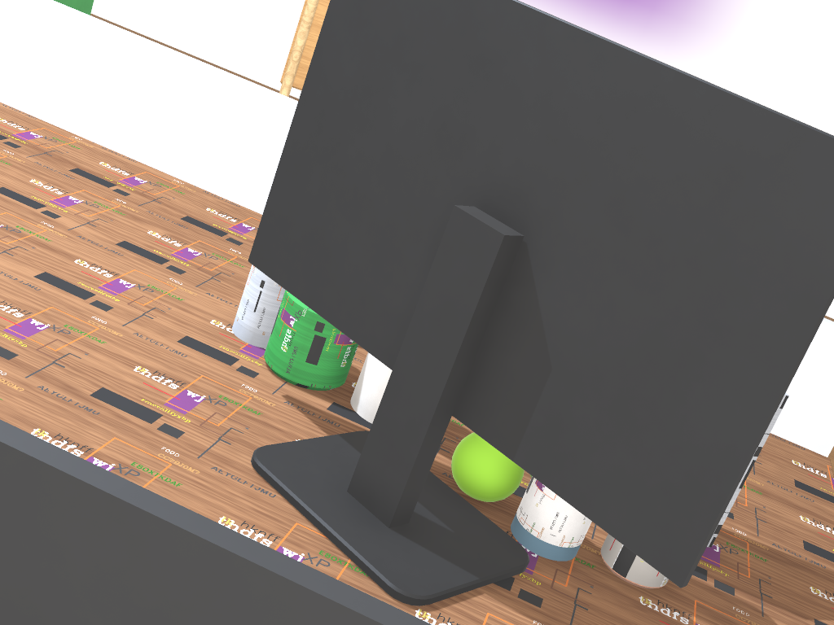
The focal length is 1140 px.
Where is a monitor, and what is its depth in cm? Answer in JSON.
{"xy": [539, 280], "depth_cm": 87.0}
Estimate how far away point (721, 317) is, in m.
0.77
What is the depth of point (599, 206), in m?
0.83
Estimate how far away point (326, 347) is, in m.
1.14
